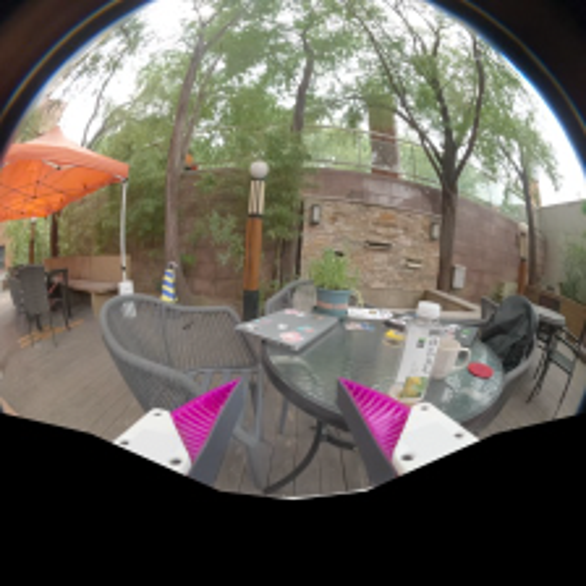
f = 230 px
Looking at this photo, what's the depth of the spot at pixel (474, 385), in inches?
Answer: 14.5
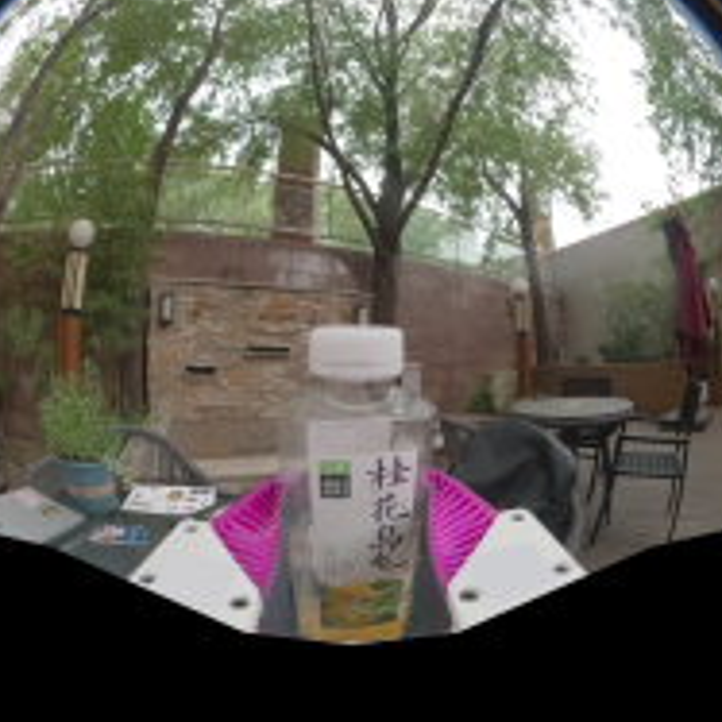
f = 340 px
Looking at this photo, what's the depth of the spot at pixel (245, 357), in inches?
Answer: 120.2
